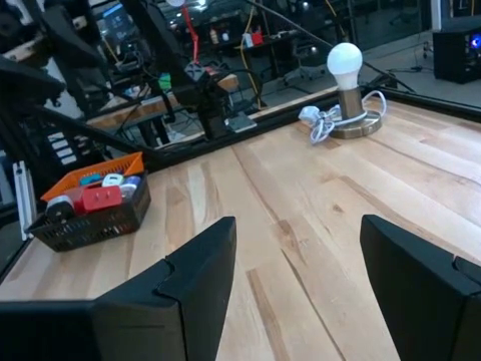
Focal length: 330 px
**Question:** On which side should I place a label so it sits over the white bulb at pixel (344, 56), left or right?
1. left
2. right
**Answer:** 2

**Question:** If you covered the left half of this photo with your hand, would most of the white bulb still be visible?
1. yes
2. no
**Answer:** 1

